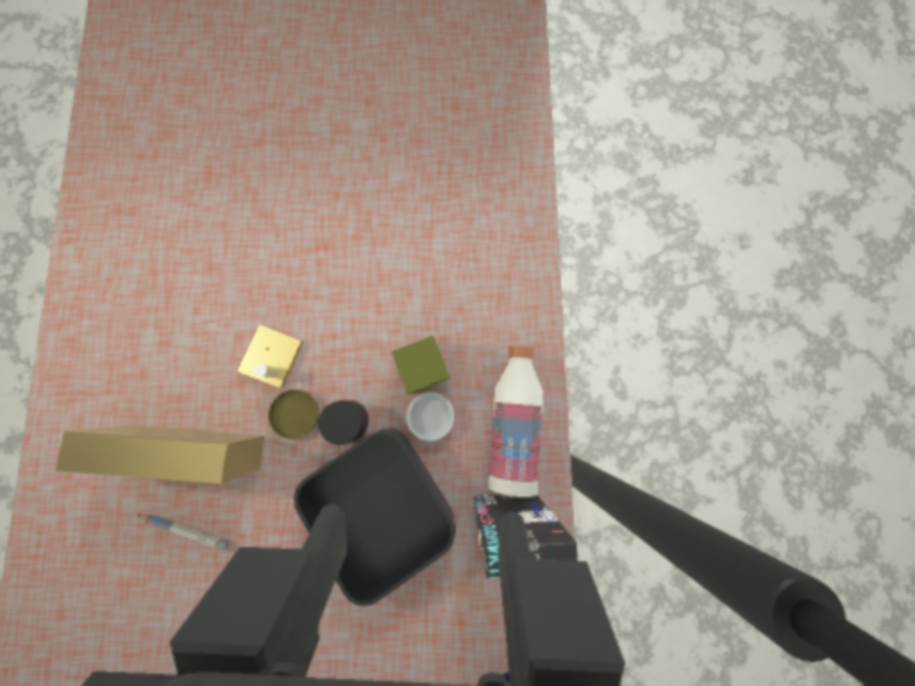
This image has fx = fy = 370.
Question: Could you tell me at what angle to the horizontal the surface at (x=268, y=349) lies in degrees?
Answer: about 0 degrees

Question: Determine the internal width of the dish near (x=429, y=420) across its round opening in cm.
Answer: about 5 centimeters

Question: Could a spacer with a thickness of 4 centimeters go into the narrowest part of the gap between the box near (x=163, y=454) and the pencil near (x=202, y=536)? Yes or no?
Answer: yes

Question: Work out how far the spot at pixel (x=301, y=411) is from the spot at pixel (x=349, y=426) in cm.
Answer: about 8 centimeters

